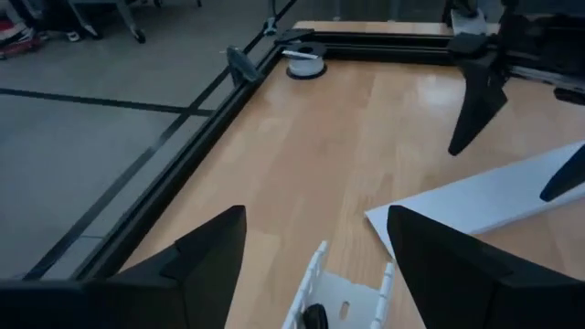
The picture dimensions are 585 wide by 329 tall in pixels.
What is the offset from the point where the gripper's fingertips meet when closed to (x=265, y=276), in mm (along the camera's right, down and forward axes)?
(-33, 68, 125)

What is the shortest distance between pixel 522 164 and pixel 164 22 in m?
3.770

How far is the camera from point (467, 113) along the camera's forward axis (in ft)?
0.819

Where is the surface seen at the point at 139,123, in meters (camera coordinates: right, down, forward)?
(-0.970, -0.271, 1.835)

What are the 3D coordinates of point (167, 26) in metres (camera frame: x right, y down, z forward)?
(-1.374, -1.526, 3.170)

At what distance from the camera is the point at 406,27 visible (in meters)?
0.543

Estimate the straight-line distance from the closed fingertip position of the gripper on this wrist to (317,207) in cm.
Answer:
17.1

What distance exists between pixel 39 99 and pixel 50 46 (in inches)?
52.21

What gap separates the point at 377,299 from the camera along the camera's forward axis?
213 mm

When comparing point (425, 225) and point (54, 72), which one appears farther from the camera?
point (54, 72)

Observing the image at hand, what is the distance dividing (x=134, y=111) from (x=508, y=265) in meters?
2.227

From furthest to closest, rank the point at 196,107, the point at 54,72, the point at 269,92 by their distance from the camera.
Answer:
the point at 54,72 → the point at 196,107 → the point at 269,92

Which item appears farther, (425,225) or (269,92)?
(269,92)

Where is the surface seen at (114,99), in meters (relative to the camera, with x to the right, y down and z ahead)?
(-1.288, -0.487, 2.098)

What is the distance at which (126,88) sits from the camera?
2.210m

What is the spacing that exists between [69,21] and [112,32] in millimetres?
382

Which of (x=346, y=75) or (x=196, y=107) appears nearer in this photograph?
(x=346, y=75)

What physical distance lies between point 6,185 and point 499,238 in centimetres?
209.5

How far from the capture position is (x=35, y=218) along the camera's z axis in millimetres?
1331

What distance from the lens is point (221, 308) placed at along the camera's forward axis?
8.1 centimetres

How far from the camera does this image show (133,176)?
148.1cm

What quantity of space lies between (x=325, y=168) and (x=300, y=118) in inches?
3.97

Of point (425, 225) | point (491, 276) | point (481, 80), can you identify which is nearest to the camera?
point (491, 276)

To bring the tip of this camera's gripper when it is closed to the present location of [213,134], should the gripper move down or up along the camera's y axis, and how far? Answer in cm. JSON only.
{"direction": "up", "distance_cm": 5.9}

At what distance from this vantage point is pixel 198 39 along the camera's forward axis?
2775mm

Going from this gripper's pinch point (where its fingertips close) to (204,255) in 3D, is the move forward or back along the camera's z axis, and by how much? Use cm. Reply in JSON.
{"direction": "back", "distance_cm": 4.1}

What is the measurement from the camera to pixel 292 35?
21.34 inches
